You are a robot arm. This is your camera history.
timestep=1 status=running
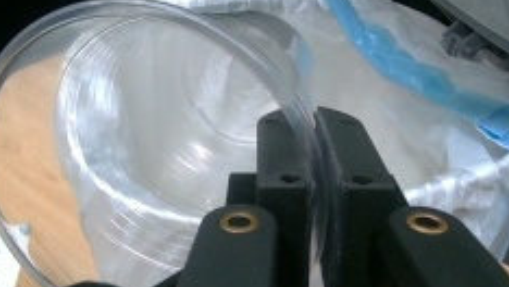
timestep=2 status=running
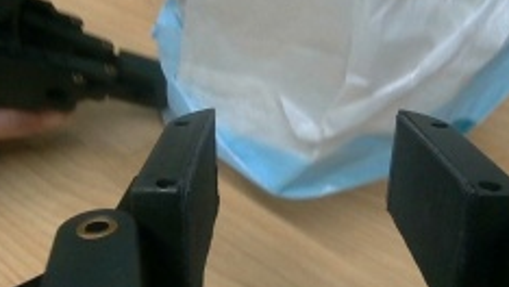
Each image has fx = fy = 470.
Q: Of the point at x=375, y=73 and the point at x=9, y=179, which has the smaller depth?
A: The point at x=375, y=73.
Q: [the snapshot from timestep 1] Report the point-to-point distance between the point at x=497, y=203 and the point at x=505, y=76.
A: Roughly 2.8 in.
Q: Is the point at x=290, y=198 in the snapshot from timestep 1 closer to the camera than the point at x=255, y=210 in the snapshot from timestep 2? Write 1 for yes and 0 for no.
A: 1
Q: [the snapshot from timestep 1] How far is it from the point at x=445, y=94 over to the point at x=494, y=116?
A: Roughly 1.0 in.
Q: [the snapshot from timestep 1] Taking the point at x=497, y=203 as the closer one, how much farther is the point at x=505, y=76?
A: Roughly 1.5 in.
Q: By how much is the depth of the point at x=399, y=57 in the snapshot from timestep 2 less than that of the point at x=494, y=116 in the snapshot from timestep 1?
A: 1.4 in.
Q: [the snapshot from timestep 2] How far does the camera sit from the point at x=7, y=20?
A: Roughly 8.4 in.
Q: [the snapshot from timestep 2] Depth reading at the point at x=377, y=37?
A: Roughly 6.1 in.
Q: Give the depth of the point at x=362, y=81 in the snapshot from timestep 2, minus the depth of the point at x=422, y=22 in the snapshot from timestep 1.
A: -4.2 in.
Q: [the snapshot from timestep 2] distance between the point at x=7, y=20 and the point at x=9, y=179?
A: Roughly 4.1 in.
